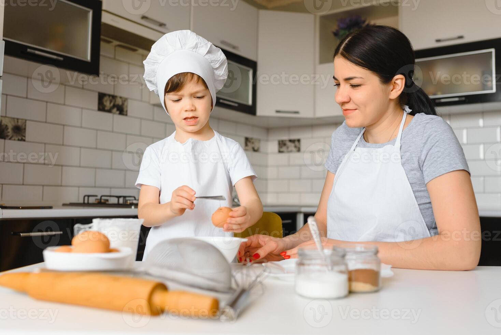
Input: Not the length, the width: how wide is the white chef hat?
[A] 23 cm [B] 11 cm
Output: A
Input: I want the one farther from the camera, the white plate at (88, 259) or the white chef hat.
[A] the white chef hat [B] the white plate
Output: A
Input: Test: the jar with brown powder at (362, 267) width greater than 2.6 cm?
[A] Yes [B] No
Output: A
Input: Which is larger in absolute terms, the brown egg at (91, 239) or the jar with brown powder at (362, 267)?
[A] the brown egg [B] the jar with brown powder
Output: B
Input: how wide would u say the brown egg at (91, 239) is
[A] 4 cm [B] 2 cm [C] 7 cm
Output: A
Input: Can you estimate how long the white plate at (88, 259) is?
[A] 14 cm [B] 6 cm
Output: A
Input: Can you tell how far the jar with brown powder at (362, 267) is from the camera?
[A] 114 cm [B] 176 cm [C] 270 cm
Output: A
